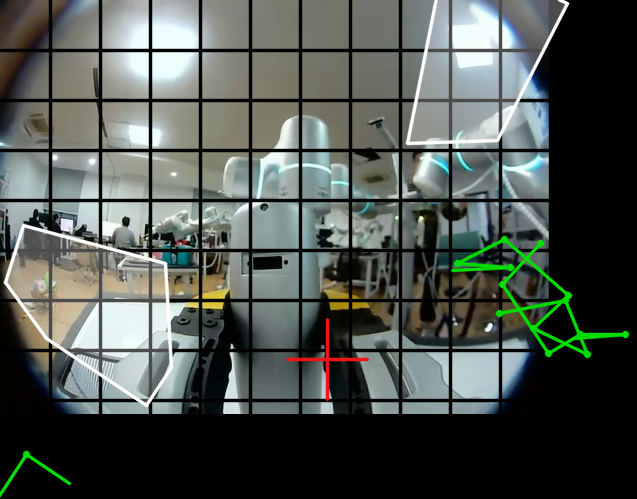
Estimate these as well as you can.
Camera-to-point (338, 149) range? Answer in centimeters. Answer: 305
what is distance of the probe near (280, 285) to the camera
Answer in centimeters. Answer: 8
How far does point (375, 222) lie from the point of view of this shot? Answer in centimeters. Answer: 311
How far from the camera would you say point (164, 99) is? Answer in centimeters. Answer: 165
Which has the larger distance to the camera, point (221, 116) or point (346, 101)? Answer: point (221, 116)
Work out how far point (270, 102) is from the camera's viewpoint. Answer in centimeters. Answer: 200
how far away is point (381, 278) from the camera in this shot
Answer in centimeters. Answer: 303
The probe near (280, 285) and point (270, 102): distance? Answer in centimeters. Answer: 239
